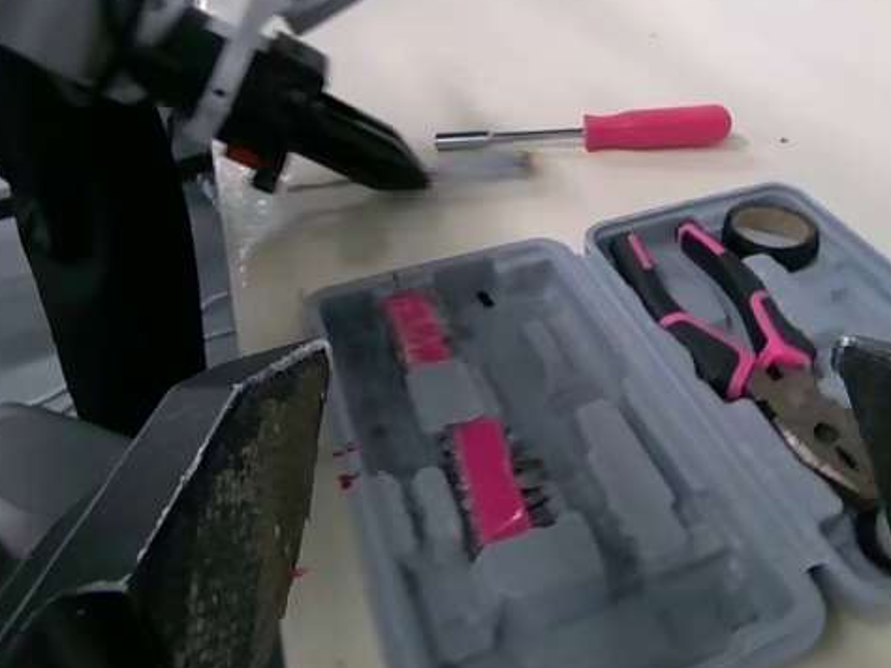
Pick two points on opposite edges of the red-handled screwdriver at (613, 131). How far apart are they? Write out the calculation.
Actual size ≈ 16.6 cm
Edges: (436, 145), (731, 123)
Size in pixels = √((731 - 436)² + (145 - 123)²) = 296 px
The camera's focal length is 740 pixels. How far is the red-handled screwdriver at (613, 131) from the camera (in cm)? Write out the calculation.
Depth = focal length × actual size / size in pixels = 740 × 16.6 / 296 = 41.5 cm
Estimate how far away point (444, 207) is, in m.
0.381
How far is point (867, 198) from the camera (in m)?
0.374
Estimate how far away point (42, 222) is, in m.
0.777
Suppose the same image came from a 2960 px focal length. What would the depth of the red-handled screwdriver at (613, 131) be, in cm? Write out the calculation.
Depth = focal length × actual size / size in pixels = 2960 × 16.6 / 296 = 166.0 cm
